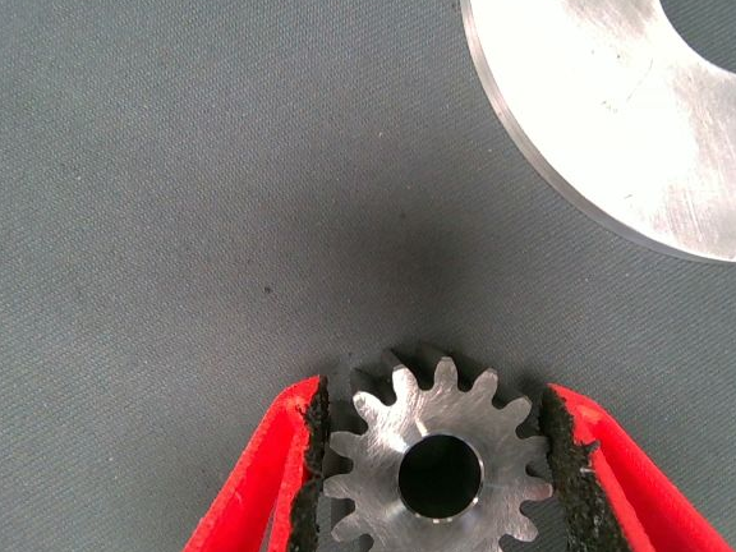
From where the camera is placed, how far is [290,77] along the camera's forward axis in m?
0.11

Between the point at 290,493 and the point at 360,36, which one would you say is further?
the point at 360,36

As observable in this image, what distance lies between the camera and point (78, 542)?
4.06 inches

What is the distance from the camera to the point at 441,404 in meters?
0.09

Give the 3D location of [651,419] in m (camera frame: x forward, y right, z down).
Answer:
(0.111, 0.066, 0.033)

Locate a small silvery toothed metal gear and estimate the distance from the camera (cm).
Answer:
(435, 470), 9.0 cm

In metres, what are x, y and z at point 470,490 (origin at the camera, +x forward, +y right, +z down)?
(0.087, 0.018, 0.038)

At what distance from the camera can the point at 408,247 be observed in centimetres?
11.0

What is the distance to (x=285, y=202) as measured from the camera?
4.26 inches

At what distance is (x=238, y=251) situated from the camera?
0.352ft

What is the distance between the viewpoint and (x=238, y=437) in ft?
0.35

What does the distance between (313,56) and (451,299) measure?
0.06m

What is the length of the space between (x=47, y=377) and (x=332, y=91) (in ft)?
0.28

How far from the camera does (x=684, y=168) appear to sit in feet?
0.35

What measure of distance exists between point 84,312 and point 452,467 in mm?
80

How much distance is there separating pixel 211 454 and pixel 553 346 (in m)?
0.08

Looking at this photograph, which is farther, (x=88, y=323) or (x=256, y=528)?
(x=88, y=323)

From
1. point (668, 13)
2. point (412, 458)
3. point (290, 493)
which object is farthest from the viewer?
point (668, 13)
